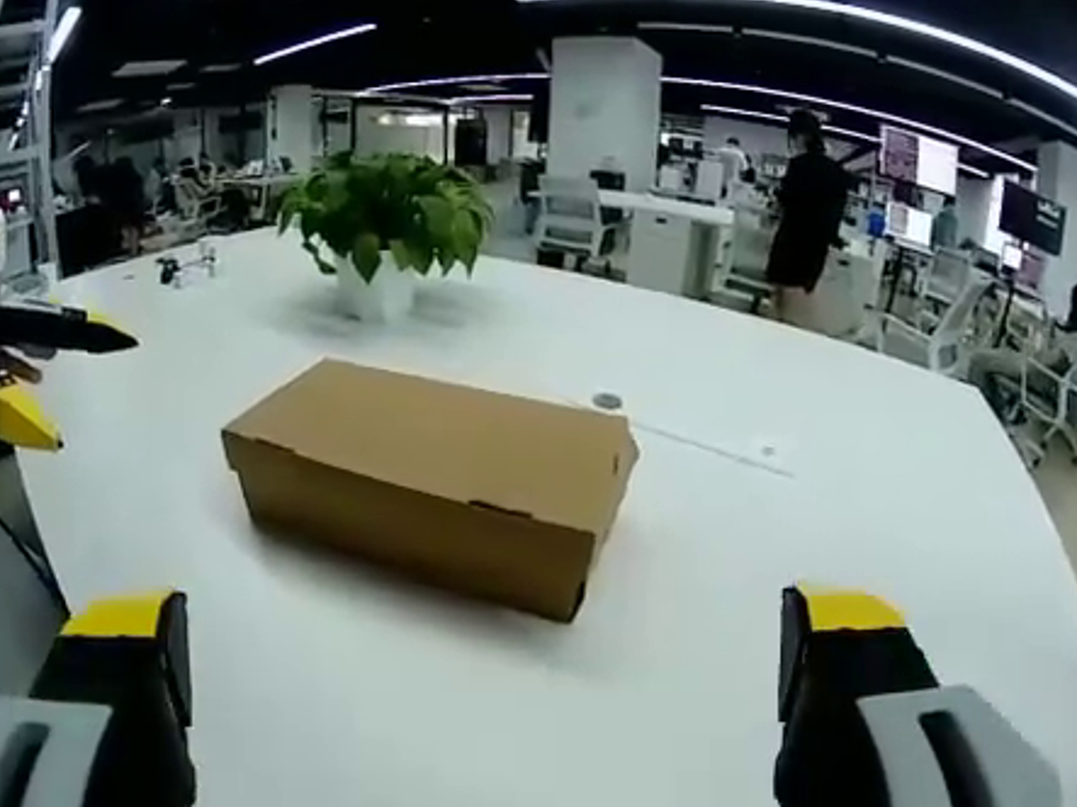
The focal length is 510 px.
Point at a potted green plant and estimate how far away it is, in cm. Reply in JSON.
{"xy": [382, 217], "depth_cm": 76.8}
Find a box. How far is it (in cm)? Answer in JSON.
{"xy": [480, 492], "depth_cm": 32.2}
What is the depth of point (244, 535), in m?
0.39
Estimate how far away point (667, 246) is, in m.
3.02
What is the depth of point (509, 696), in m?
0.27
